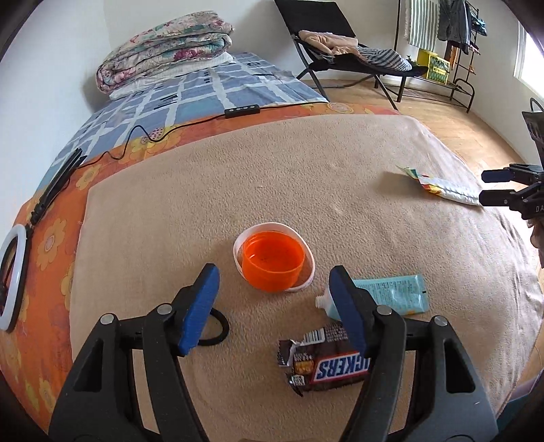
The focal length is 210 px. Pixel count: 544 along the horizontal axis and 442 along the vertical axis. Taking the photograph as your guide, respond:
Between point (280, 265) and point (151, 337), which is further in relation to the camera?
point (280, 265)

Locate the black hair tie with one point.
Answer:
[217, 329]

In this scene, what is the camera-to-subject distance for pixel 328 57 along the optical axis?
707mm

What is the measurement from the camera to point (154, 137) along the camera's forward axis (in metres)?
0.331

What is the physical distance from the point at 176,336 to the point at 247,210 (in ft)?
0.511

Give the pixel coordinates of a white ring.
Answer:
[307, 268]

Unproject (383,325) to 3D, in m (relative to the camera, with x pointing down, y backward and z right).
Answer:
(0.041, -0.061, 0.041)

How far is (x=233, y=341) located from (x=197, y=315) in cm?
7.8

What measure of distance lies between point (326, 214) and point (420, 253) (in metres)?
0.107

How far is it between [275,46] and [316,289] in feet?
5.406

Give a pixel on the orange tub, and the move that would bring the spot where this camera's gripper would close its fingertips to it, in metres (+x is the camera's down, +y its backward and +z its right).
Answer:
[272,263], offset (0.002, -0.024, 0.000)

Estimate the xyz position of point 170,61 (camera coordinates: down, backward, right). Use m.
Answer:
(-0.737, -0.722, -0.492)

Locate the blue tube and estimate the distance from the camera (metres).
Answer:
(394, 294), 0.141 metres

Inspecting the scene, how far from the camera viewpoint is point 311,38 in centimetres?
81.5

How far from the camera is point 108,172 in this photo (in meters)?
0.279

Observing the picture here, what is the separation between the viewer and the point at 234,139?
0.270 m

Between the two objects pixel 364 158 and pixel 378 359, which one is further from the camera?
pixel 364 158

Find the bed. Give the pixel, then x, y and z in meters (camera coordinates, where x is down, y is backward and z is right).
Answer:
(306, 169), at (-0.053, -0.244, 0.040)

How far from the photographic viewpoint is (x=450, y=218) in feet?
0.643

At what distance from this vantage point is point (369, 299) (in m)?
0.077

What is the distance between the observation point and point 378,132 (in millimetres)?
304

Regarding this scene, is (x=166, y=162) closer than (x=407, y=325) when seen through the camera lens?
No
